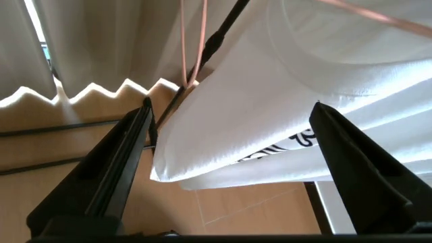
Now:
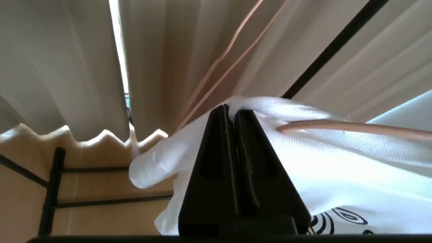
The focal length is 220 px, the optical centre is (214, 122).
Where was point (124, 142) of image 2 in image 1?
[51, 100]
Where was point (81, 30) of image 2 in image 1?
out of view
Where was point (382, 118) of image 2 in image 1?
hidden
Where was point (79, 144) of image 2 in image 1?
out of view
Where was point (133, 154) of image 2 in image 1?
[64, 113]
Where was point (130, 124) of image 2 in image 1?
[55, 79]
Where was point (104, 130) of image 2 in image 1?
[22, 87]
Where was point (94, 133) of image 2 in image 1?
[8, 92]
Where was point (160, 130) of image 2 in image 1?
[94, 84]
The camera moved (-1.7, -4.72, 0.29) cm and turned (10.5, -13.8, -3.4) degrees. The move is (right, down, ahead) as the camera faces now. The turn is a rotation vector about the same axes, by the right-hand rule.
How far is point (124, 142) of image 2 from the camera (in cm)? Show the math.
Same point in image 1: (51, 100)
Lens distortion: small
With the camera's turn undone = (51, 100) rotated by (-10.5, 13.8, 3.4) degrees = (123, 134)
Parallax in y = 134 - 142 = -8 px, too small to triangulate
Estimated depth ≈ 127.7 cm
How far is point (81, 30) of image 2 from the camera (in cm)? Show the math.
Same point in image 1: out of view, so can't triangulate
Estimated depth ≈ 64.8 cm
